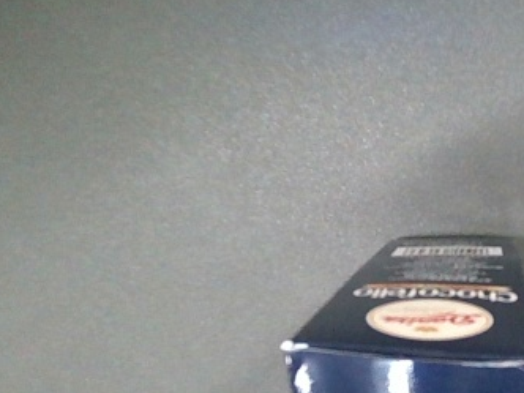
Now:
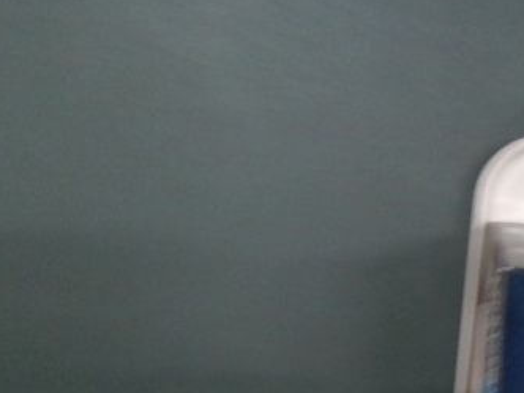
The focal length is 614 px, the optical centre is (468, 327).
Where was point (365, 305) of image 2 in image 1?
out of view
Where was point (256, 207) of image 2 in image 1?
out of view
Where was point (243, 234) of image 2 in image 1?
out of view
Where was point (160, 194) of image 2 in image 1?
out of view
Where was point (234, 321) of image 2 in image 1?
out of view
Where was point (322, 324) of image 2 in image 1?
out of view
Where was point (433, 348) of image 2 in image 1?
out of view
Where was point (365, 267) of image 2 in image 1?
out of view
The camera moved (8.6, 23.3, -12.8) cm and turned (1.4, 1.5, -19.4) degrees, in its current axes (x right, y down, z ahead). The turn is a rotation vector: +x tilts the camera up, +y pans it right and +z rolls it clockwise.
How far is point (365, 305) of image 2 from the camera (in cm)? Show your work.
In image 1: out of view, so can't triangulate
Depth by eye ≈ 30.9 cm
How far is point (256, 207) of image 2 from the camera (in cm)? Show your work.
In image 1: out of view, so can't triangulate
Depth by eye ≈ 29.4 cm
